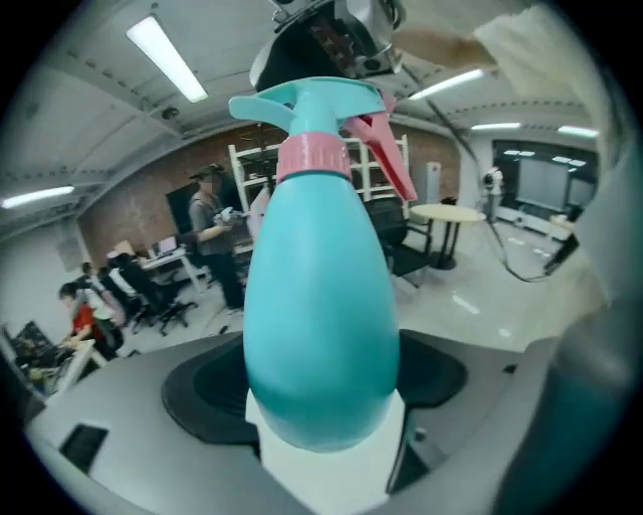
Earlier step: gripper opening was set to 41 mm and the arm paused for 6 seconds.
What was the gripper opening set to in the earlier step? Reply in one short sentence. The gripper opening was set to 41 mm.
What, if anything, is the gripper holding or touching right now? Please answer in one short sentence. The gripper appears to be holding or touching a teal spray bottle with a pink collar and trigger.
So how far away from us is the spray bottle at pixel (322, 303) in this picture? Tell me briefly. About 0.06 m from the camera.
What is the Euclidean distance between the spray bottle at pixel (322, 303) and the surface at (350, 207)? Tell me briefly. Straight line: 0.05 m.
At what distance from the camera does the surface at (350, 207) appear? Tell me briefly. Depth: 0.07 m.
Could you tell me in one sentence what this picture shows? A wide-angle view shows a teal and pink spray bottle up close, with an office-like room behind it where people are sitting and standing near desks, chairs and a round table.
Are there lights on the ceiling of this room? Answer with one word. Yes
